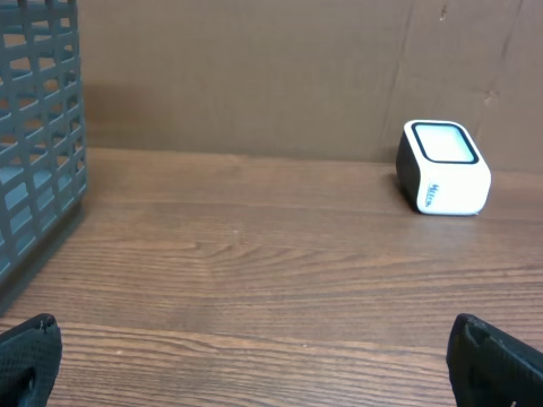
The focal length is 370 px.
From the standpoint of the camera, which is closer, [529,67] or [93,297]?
[93,297]

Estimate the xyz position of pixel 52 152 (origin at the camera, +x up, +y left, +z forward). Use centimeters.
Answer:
(4.7, 20.1, 32.4)

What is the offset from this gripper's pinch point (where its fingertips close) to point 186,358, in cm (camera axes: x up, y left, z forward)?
(-8.5, 5.9, 18.2)

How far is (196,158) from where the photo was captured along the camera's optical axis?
1.969 ft

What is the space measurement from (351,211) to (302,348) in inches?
9.06

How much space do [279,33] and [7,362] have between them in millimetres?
550

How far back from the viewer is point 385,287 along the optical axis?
36.3 centimetres

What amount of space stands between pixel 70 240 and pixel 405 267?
14.27 inches

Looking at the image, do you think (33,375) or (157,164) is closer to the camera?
(33,375)

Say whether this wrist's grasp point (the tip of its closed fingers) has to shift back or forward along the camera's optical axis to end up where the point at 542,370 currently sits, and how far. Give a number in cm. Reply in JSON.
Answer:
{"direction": "back", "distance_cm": 2.7}

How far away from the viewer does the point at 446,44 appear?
54.0cm

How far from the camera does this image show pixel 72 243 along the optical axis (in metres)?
0.389

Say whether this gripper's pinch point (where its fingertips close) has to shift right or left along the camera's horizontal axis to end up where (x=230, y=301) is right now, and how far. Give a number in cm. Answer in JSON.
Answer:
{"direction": "left", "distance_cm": 3.1}

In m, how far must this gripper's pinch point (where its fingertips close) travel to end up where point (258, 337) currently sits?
0.219

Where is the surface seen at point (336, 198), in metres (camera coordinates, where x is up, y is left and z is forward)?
(0.007, -0.088, 0.512)

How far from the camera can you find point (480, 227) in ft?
1.541

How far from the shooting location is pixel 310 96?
58.3cm

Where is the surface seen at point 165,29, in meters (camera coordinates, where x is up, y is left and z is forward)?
(0.261, 0.159, 0.542)

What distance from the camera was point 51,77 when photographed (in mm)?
305

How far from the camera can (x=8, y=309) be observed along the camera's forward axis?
303 mm

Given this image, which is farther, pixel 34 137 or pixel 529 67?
pixel 529 67

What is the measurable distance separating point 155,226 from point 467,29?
1.657ft

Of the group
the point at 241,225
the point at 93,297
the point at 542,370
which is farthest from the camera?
the point at 241,225

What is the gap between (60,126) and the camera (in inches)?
13.07

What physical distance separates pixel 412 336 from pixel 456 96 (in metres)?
0.414

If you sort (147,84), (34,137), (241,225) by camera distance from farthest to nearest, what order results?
(147,84)
(241,225)
(34,137)

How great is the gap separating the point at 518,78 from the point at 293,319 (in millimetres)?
508
